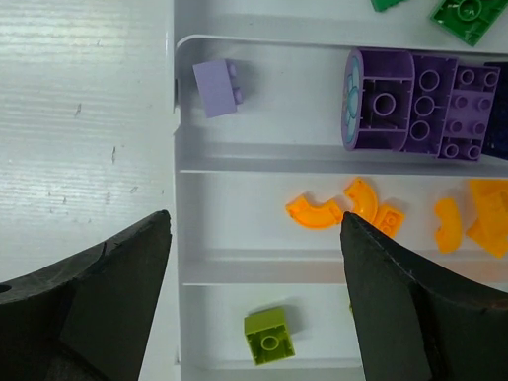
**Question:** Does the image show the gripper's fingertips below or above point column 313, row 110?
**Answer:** below

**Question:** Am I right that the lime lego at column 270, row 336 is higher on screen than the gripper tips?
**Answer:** no

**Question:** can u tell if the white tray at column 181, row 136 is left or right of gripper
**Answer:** left

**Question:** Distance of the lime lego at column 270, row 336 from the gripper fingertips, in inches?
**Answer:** around 6.8 inches

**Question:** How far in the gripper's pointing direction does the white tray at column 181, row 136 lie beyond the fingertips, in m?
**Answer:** around 0.098 meters

